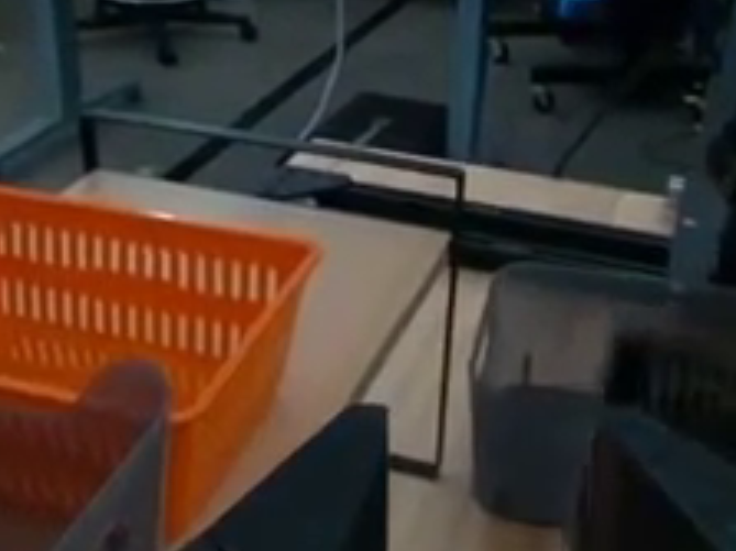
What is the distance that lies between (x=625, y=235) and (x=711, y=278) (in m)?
0.082

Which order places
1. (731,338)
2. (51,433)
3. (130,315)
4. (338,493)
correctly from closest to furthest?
(338,493) < (51,433) < (130,315) < (731,338)

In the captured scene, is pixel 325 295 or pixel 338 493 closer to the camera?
pixel 338 493

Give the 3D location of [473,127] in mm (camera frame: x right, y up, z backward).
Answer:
(276, 383, -2756)

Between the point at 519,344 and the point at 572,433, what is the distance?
145 millimetres

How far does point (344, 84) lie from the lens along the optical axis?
3595 millimetres

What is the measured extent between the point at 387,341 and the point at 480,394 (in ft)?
0.409

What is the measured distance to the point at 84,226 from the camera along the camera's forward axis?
0.405 meters

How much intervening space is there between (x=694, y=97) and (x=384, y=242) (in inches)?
131.80

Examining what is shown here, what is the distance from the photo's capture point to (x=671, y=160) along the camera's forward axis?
10.337ft

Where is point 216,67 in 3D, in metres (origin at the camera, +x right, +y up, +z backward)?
(-0.517, 0.713, -3.694)

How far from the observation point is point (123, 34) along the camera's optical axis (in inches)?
155.33

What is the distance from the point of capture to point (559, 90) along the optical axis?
3632 millimetres

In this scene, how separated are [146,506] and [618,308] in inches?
19.04

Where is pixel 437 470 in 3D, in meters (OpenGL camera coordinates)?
(0.039, -0.107, -0.587)

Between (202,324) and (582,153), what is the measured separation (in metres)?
2.887

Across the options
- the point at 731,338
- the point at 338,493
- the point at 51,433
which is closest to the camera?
the point at 338,493

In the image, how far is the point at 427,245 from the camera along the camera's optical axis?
0.518 m

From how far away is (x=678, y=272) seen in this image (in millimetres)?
769

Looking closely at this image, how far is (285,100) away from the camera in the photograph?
136.85 inches

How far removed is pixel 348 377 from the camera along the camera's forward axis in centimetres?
41.7
